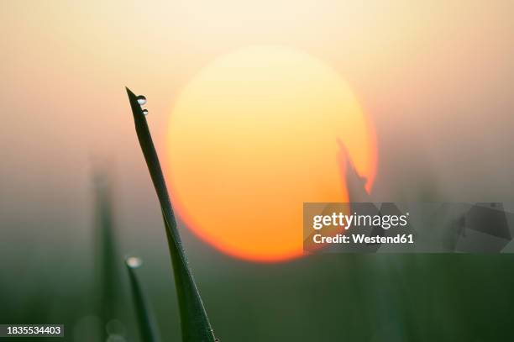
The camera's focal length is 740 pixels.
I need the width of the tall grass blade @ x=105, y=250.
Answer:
0.2 inches
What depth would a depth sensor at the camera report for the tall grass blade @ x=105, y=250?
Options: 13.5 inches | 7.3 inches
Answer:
7.3 inches
